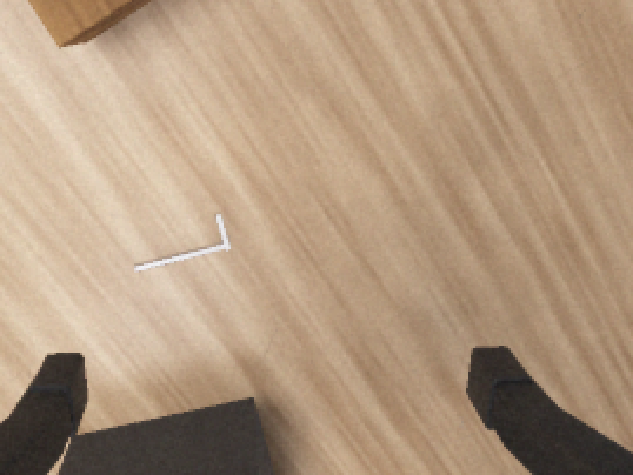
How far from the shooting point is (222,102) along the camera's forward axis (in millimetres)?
205

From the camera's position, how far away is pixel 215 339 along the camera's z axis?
9.25 inches

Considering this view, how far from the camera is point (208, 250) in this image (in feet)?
0.720

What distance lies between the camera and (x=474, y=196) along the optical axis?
0.229 m

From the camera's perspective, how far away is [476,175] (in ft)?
0.743

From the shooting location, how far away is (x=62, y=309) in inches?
8.75

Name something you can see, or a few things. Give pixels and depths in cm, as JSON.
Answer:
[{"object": "hex key", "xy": [191, 252], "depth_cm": 21.9}]

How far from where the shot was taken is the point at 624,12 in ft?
0.703
